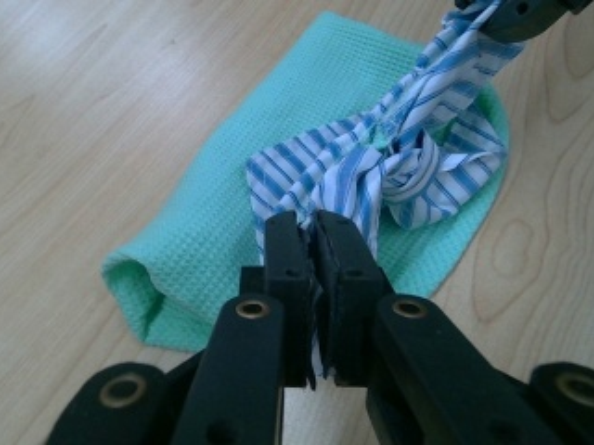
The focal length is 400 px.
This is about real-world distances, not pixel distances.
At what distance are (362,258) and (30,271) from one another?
173 millimetres

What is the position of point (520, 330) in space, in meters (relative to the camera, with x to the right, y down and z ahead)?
(0.077, 0.038, 0.145)

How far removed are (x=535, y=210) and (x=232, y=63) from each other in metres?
0.170

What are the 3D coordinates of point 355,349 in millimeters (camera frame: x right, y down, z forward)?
(11, 24, 79)

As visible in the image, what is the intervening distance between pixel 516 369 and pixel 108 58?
0.272 metres

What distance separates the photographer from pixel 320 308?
8.8 cm

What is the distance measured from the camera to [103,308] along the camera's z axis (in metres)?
0.168

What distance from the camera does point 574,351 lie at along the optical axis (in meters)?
0.140

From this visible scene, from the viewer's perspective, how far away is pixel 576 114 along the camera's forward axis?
184 mm

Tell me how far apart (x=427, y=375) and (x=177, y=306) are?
0.125 m

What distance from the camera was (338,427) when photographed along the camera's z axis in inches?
5.40

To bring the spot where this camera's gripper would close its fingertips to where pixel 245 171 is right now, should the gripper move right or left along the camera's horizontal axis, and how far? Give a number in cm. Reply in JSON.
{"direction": "left", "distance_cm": 2.3}

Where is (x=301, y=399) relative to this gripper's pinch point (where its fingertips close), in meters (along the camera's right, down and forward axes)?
(0.001, 0.055, 0.028)

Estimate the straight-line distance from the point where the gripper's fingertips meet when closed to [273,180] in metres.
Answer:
0.057

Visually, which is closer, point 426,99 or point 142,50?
point 426,99

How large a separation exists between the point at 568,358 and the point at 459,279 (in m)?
0.041

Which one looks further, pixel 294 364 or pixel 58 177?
pixel 58 177

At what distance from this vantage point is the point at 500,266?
0.514 feet

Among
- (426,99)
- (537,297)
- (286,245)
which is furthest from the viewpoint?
(537,297)

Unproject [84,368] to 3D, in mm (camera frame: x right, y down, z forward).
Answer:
(-86, 59, 156)

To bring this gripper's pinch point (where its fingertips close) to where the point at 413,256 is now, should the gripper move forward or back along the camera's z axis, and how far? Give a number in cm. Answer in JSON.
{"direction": "forward", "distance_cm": 4.7}

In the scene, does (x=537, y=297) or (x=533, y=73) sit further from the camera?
(x=533, y=73)

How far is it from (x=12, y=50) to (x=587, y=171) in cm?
35.0

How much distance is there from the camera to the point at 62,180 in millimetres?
206

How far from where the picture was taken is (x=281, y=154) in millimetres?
169

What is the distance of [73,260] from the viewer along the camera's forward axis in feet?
0.595

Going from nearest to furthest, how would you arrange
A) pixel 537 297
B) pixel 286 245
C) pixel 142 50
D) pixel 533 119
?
pixel 286 245, pixel 537 297, pixel 533 119, pixel 142 50
